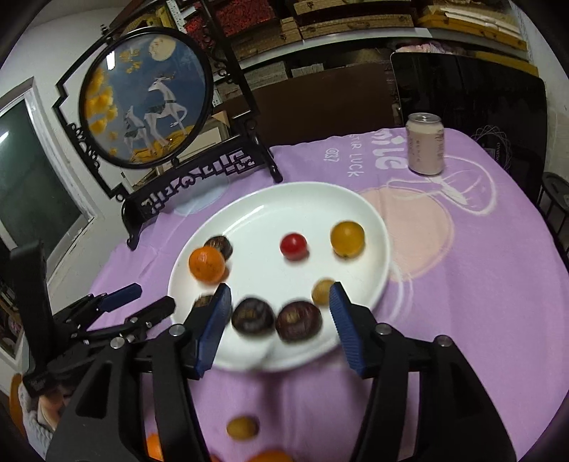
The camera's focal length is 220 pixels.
(1) Identify the one closer to the camera: the yellow fruit at (347, 238) or the pale drink can at (425, 148).
Solution: yellow fruit
(2) Given 70 cm, is the round deer painting at (145, 100) nearer the camera than that? (Y/N)
Solution: Y
(3) ok so the spot at (359, 121) and the spot at (214, 374), which one is further away from the camera in this shot
Solution: spot at (359, 121)
(4) How much distance separates the camera from the small tan fruit at (323, 292)? Answer in centimetres. Just the number.
Solution: 18.1
(5) How far away does the white plate at (370, 220) sit from the point where this was shot? Answer in centimetres. Just the number.
Solution: 22.3
(6) Find the distance between the red tomato at (294, 245) and the camera. Answer in centimetres. Just the number.
Solution: 23.5
(7) Given 20 cm, is the orange mandarin at (207, 264) nearer the camera than that? (Y/N)
Solution: N
(8) Compare the spot at (442, 182) with the spot at (368, 171): which one is closer to the camera?
Solution: spot at (442, 182)
